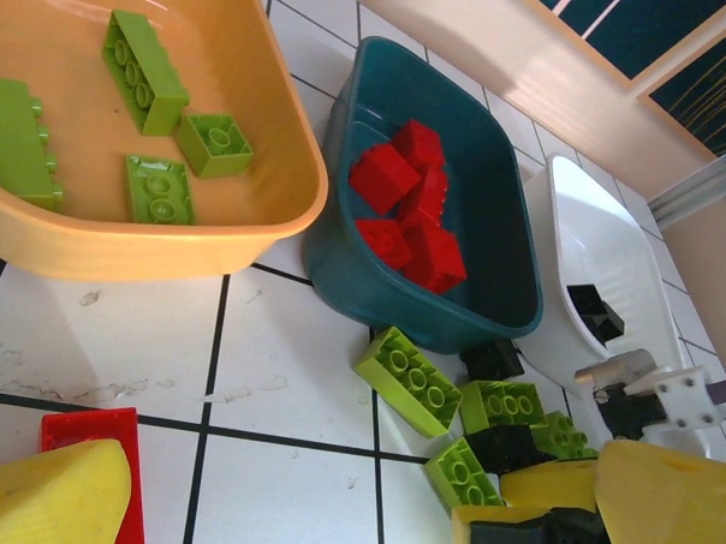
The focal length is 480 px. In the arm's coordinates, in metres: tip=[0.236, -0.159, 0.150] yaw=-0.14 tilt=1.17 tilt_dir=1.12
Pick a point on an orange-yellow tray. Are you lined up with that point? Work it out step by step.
Orange-yellow tray: at (152, 246)
Going straight down, the gripper lands at: (155, 540)
Gap right in the picture ≈ -0.038 m
Gap up in the picture ≈ 0.100 m
Picture right, in the arm's axes = (cos(yaw), sin(yaw)) = (cos(-0.14), sin(-0.14)) = (0.990, -0.140)
Picture up, in the arm's axes = (-sin(yaw), cos(yaw)) = (0.140, 0.990)
Move = gap right × picture right + gap up × picture up = -0.038 × (0.990, -0.140) + 0.100 × (0.140, 0.990) = (-0.024, 0.104) m
Target = tip + move = (0.236, -0.159) + (-0.024, 0.104) = (0.212, -0.055) m
Length of the move = √((-0.024)² + 0.104²) = 0.107 m
Lined up (within 0.02 m)? 0.107 ≥ 0.02, so no
